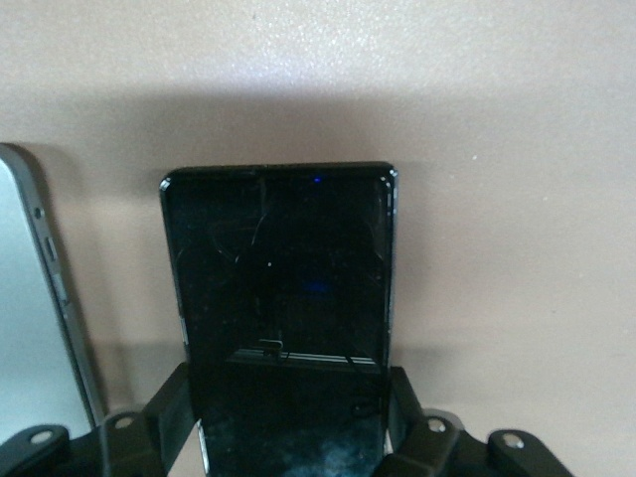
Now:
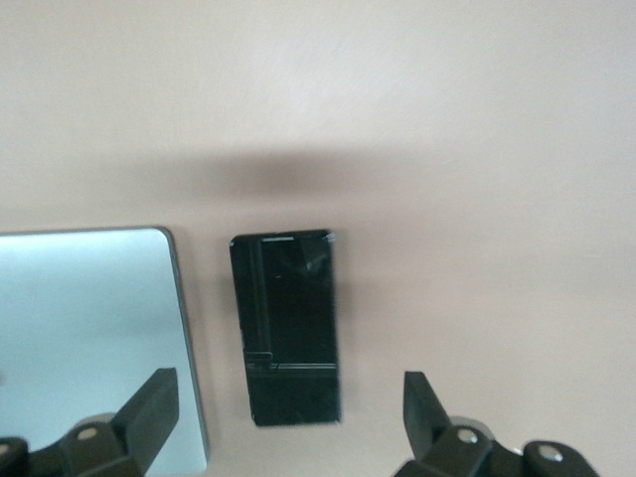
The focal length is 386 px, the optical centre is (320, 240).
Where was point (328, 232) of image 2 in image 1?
[387, 168]
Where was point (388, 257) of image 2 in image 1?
[504, 231]
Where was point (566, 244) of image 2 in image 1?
out of view
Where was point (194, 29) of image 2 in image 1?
out of view
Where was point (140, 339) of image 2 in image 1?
out of view
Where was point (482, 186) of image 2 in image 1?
out of view
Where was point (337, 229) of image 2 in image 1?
[405, 164]
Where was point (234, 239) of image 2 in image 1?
[170, 176]
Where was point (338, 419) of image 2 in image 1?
out of view
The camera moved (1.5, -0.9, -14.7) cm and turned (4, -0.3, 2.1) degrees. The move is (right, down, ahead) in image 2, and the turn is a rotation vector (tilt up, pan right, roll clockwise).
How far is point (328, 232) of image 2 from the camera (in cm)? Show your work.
In image 1: (387, 168)
Lens distortion: small
With the camera's turn undone = (387, 168) rotated by (-4, 0.3, -2.1) degrees = (386, 193)
Parallax in x = 386 - 328 = 58 px
Pixels from centre = 386 - 320 = 66 px
Depth = (focal length * move right - pixels from centre * move ahead) / parallax = (386 * 1.5 - 66 * (-14.7)) / 58 = (579 - (-970.2)) / 58 = 1549.2 / 58 = 26.7 cm
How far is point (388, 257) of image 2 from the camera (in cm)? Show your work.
In image 1: (504, 231)
Lens distortion: small
With the camera's turn undone = (504, 231) rotated by (-4, 0.3, -2.1) degrees = (507, 251)
Parallax in x = 507 - 388 = 119 px
Pixels from centre = 507 - 320 = 187 px
Depth = (focal length * move right - pixels from centre * move ahead) / parallax = (386 * 1.5 - 187 * (-14.7)) / 119 = (579 - (-2748.9)) / 119 = 3327.9 / 119 = 28.0 cm
